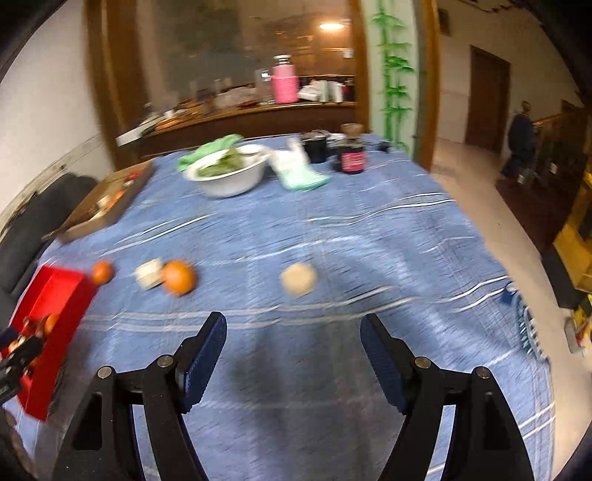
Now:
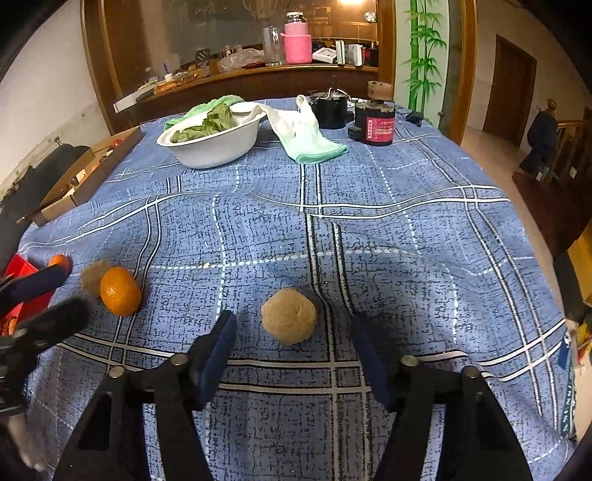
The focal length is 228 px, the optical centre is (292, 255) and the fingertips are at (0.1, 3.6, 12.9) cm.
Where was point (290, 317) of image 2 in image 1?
[301, 277]
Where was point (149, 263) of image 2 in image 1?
[195, 261]
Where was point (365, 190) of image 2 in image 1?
[343, 207]
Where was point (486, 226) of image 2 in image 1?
[431, 220]
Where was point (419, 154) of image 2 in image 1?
[383, 177]
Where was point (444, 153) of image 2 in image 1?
[402, 174]
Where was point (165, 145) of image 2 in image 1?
[193, 180]
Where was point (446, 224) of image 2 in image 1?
[399, 222]
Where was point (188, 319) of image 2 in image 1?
[230, 291]
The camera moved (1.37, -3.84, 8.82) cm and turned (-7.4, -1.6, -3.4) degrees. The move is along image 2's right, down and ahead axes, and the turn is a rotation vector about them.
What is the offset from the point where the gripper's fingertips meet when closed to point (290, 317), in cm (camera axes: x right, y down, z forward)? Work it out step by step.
In image 1: (301, 277)
Lens distortion: small
Without the rotation = (301, 277) rotated by (7.4, 1.6, 3.4) degrees = (307, 248)
Disparity in y = 248 - 317 = -69 px
Pixels from centre = 248 - 255 = -7 px
Depth = (focal length · move down - pixels from centre · move ahead) / disparity = (228 · (-3.84) - (-7) · 8.82) / (-69) = (-875.52 - (-61.74)) / (-69) = -813.78 / (-69) = 11.8 cm
Right of the camera = (x - centre x) · depth / focal length = (290 - 292) · 11.8 / 228 = -0.1 cm
Down from the camera = (y - centre y) · depth / focal length = (317 - 255) · 11.8 / 228 = 3.2 cm
From the fingertips = (right, down, depth) - fingertips = (-0.1, 3.2, 11.8) - (0.1, 3.6, 12.9) = (-0.2, -0.4, -1.1) cm
Between the fingers? yes
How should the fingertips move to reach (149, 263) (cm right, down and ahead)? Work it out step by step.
In image 1: (195, 261)
Lens distortion: too large to triangulate
Estimated depth ≈ 16.7 cm
Right of the camera ≈ -12.3 cm
Down from the camera ≈ 0.7 cm
From the fingertips = (right, down, depth) - fingertips = (-12.3, 0.7, 16.7) - (0.1, 3.6, 12.9) = (-12.4, -2.9, 3.8) cm
Between the fingers? no
